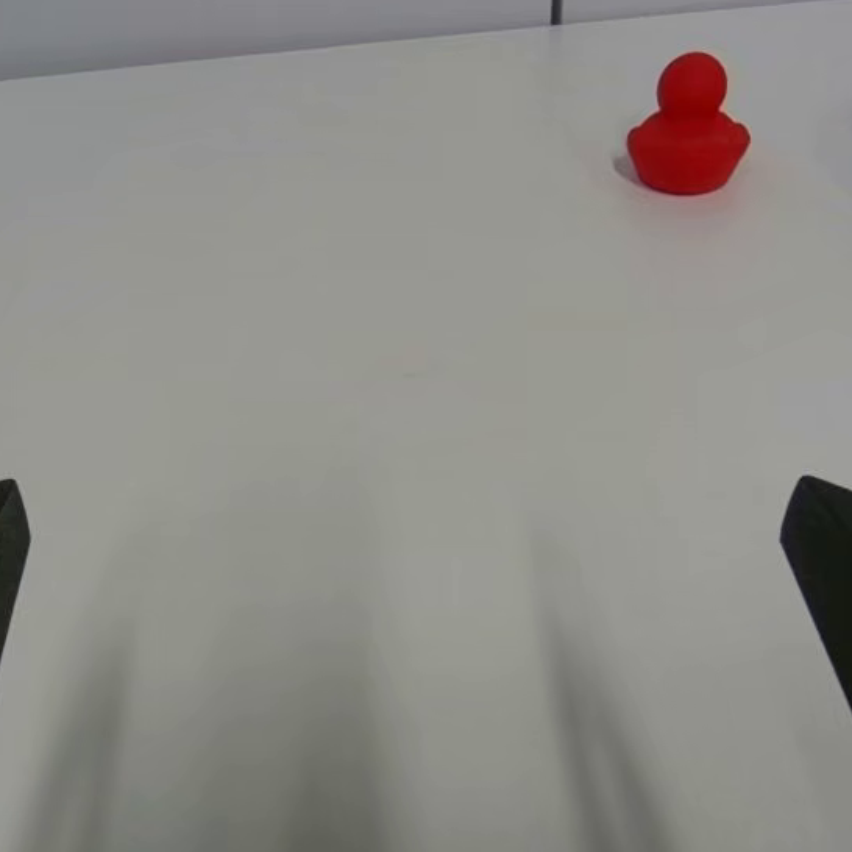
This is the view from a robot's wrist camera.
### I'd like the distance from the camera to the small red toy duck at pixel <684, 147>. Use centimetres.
37.8 cm, roughly.

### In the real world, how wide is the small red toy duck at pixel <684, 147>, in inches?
I'd put it at 1.4 in.

